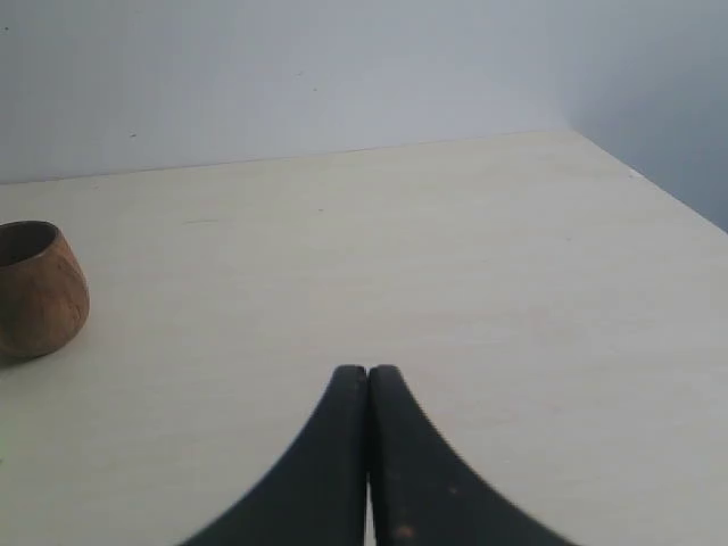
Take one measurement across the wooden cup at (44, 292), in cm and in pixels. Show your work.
Actual size ≈ 9.2 cm
Edge pixels: (44, 221), (44, 355)
Size in the image = 355 − 221 = 134 px
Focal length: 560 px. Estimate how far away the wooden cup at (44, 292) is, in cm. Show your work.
Distance from the camera = focal length × actual size ÷ size in the image = 560 × 9.2 ÷ 134 = 38.4 cm
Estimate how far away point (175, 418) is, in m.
0.332
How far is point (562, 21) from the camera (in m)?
0.640
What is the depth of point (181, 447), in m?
0.314
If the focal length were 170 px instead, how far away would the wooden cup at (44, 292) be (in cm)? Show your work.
Distance from the camera = focal length × actual size ÷ size in the image = 170 × 9.2 ÷ 134 = 11.7 cm
